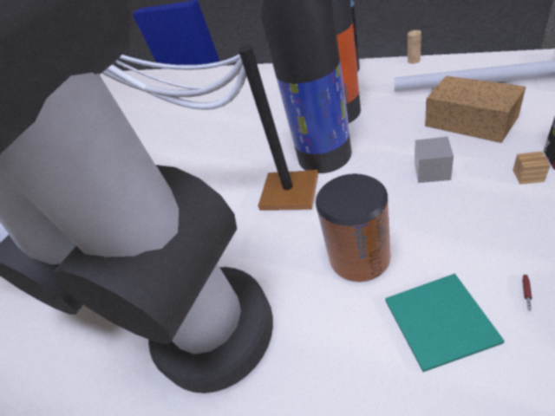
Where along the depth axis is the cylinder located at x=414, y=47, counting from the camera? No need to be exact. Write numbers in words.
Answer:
seven hundred thirteen millimetres
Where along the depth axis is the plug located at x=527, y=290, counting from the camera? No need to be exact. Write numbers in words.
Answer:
three hundred seventy-eight millimetres
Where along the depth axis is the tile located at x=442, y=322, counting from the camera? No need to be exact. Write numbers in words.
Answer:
three hundred seventy-seven millimetres
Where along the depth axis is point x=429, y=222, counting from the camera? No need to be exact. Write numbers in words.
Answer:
four hundred seventy-two millimetres
